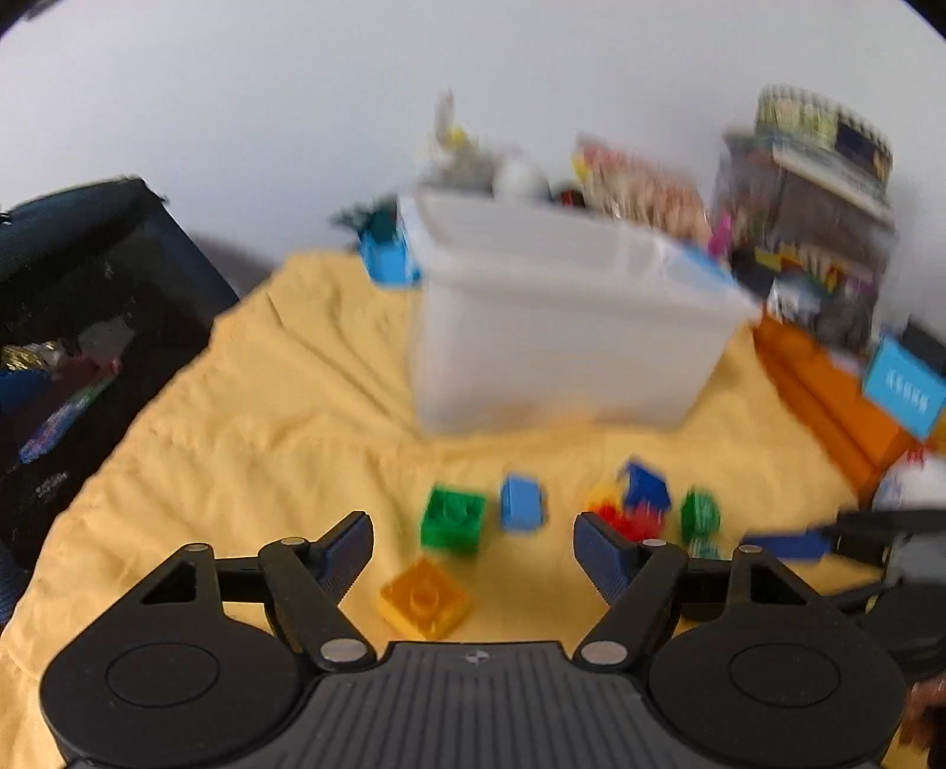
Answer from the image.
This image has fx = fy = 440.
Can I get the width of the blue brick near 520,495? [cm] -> 2.3
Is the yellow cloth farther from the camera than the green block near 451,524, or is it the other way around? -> yellow cloth
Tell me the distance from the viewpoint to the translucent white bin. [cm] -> 24.9
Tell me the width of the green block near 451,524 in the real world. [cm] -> 2.9
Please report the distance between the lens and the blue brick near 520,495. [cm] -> 24.2
